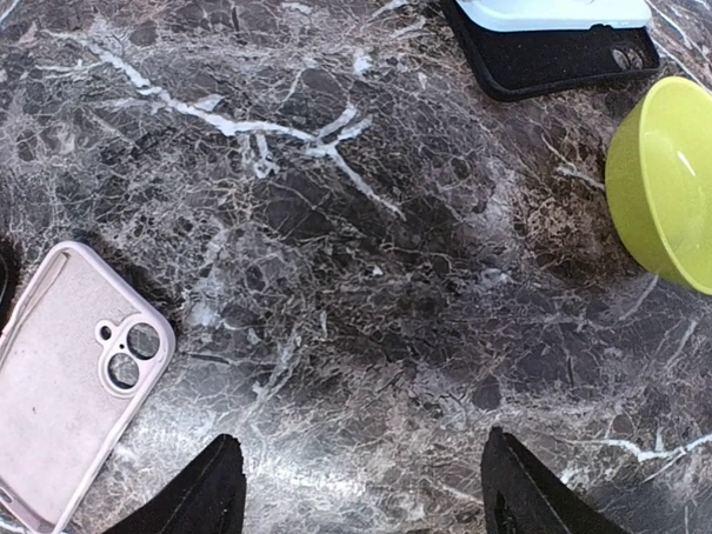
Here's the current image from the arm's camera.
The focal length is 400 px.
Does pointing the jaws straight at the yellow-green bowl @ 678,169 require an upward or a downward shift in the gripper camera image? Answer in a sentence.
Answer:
It's up.
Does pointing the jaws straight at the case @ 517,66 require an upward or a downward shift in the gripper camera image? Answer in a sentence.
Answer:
It's up.
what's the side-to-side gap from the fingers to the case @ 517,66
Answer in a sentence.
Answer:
That's 7.9 centimeters to the right.
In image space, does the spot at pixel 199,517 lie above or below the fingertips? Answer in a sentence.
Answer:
The spot at pixel 199,517 appears below the fingertips in the picture.
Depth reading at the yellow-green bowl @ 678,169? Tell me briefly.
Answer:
19.0 centimeters from the camera.
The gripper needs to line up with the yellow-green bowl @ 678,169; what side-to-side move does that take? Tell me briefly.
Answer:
19.0 centimeters to the right, more or less.
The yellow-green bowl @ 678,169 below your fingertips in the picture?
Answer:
No.
